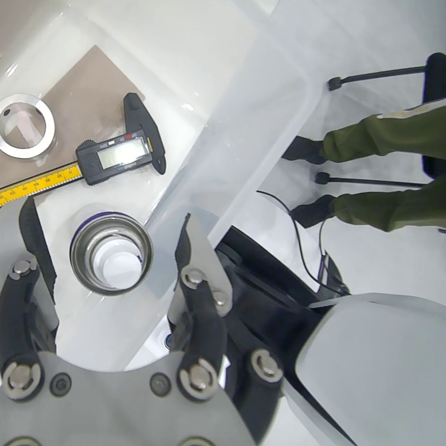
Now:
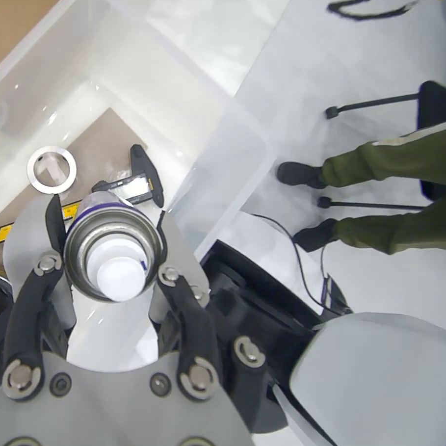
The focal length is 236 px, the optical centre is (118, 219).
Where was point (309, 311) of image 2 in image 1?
[307, 289]
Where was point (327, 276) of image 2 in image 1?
[324, 254]
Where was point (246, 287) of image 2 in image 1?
[242, 264]
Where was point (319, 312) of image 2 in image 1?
[315, 289]
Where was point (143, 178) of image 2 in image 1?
[140, 137]
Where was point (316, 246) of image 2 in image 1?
[312, 222]
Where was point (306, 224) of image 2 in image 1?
[302, 201]
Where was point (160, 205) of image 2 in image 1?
[161, 171]
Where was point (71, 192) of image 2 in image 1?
[50, 155]
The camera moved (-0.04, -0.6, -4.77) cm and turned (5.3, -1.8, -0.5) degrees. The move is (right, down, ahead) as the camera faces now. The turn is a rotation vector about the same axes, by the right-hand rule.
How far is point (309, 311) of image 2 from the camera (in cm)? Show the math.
In image 1: (307, 289)
Lens distortion: too large to triangulate
Depth ≈ 67.8 cm
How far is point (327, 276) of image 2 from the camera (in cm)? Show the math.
In image 1: (324, 254)
Lens distortion: too large to triangulate
Depth ≈ 73.2 cm
